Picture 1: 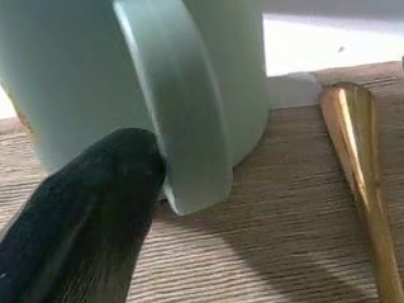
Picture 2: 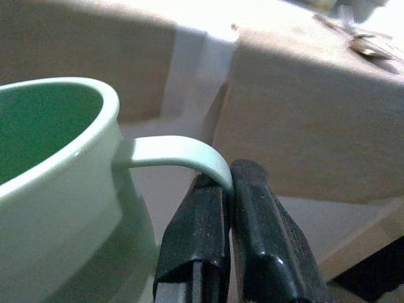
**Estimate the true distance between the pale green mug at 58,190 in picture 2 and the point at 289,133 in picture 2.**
Roughly 24.3 cm.

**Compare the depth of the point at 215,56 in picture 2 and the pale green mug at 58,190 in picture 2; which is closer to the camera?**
The pale green mug at 58,190 in picture 2 is closer.

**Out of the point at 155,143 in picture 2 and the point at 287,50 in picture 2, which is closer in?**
The point at 155,143 in picture 2, by the look of it.

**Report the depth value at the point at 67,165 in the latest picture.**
It's about 6.1 cm away.

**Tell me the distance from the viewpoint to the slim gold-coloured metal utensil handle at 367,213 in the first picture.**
The depth is 13.1 cm.

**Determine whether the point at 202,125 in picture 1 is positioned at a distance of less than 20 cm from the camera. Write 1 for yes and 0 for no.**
1

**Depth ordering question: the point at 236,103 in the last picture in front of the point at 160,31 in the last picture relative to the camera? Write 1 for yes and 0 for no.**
0

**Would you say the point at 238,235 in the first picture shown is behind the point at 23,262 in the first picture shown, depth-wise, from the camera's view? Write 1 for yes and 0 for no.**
1

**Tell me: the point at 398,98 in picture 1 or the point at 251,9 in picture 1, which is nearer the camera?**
The point at 251,9 in picture 1 is closer to the camera.

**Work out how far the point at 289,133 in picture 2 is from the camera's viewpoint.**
26.8 cm.

